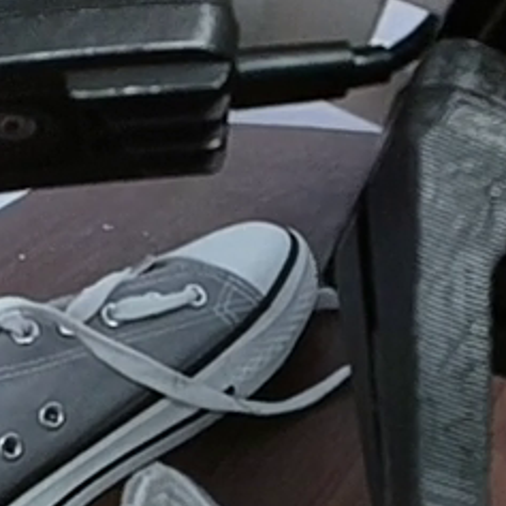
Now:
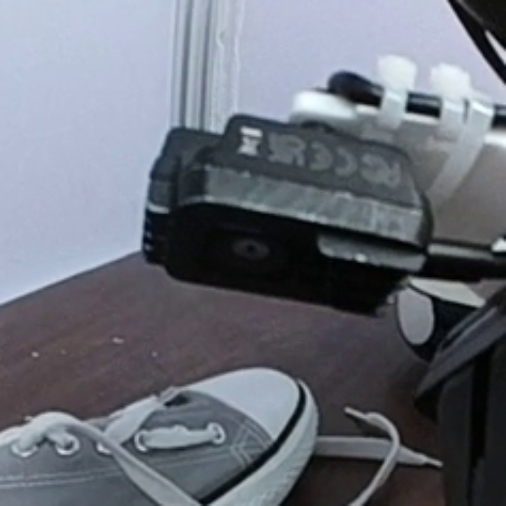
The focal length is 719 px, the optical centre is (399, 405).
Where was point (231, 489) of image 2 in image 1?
[220, 355]
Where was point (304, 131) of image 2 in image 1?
moved
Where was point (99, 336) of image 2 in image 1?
[88, 226]
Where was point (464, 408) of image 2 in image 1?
moved
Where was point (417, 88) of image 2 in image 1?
out of view
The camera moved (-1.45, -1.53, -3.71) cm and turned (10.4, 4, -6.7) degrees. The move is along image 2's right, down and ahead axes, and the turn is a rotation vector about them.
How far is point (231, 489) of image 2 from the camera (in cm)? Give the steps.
In image 1: (220, 355)
Lens distortion: small
Corrected for the turn = (220, 355) rotated by (-10.4, -4, 6.7) degrees = (165, 462)
Parallax in x = 165 - 231 = -66 px
Pixels from centre = 165 - 399 = -234 px
Depth = (focal length × move right - pixels from centre × move ahead) / parallax = (719 × (-1.45) - (-234) × (-3.71)) / (-66) = (-1042.55 - 868.14) / (-66) = -1910.69 / (-66) = 28.9 cm
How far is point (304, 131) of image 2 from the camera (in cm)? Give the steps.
In image 1: it moved, so can't triangulate
Estimated depth ≈ 12.6 cm
